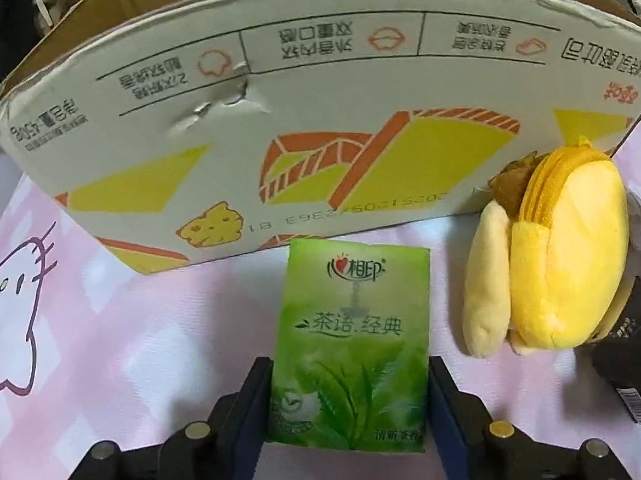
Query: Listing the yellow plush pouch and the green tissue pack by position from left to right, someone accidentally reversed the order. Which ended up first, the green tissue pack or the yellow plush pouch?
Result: The yellow plush pouch
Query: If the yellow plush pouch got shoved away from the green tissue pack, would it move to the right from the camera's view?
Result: Yes
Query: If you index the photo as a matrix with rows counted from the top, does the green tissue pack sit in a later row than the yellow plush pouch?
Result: Yes
